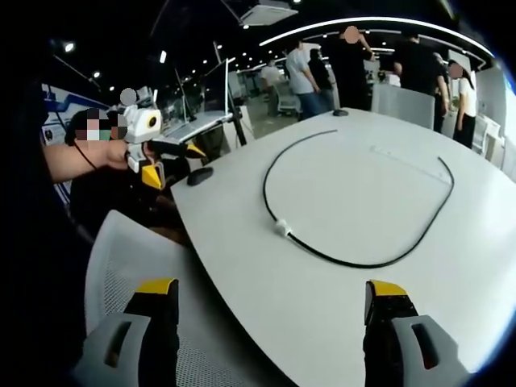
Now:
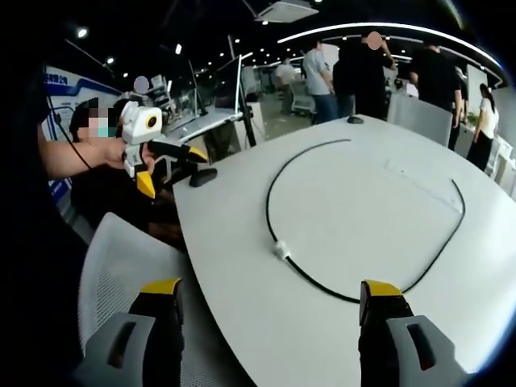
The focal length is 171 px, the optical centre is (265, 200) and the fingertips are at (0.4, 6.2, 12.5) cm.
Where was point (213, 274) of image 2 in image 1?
[219, 260]
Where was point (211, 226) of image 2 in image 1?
[212, 217]
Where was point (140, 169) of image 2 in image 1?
[145, 164]
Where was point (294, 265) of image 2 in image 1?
[297, 240]
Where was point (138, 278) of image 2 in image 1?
[143, 273]
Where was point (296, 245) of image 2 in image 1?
[296, 224]
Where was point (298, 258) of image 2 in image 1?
[299, 234]
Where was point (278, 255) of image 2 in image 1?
[280, 233]
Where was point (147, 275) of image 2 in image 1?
[152, 269]
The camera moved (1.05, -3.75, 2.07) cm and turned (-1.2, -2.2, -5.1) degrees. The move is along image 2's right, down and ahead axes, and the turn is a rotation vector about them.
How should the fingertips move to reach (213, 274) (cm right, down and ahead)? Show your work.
Match in image 1: (219, 260)
Lens distortion: too large to triangulate
Estimated depth: about 27.1 cm
Right of the camera: about -9.2 cm
Down from the camera: about 13.0 cm
Offset = (right, down, depth) - fingertips = (-9.2, 13.0, 27.1) - (0.4, 6.2, 12.5) = (-9.6, 6.8, 14.6) cm
Would the fingertips close on that exact spot? no
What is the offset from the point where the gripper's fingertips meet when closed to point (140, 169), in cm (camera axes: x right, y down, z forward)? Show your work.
Match in image 1: (145, 164)
Lens distortion: too large to triangulate
Estimated depth: about 22.0 cm
Right of the camera: about -20.2 cm
Down from the camera: about -5.0 cm
Offset = (right, down, depth) - fingertips = (-20.2, -5.0, 22.0) - (0.4, 6.2, 12.5) = (-20.6, -11.2, 9.5) cm
Would the fingertips close on that exact spot? no
